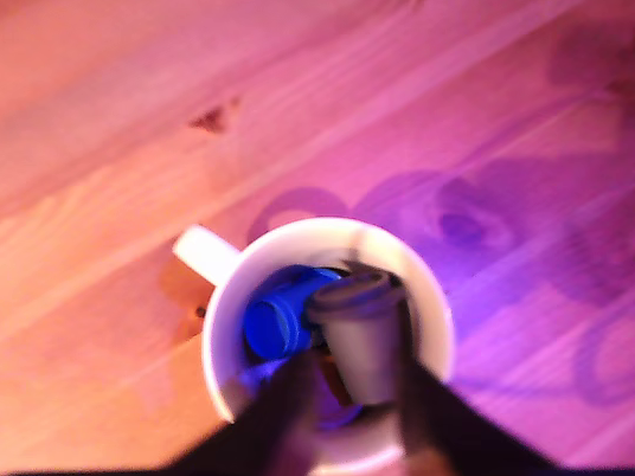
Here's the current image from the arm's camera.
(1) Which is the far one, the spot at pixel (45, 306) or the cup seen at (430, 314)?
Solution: The spot at pixel (45, 306)
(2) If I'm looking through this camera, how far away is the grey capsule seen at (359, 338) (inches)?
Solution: 7.2in
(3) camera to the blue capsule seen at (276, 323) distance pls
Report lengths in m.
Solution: 0.198m
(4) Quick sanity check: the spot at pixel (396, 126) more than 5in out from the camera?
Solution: Yep
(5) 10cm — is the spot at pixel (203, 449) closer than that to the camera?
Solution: Yep
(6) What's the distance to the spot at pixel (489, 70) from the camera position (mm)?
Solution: 282mm
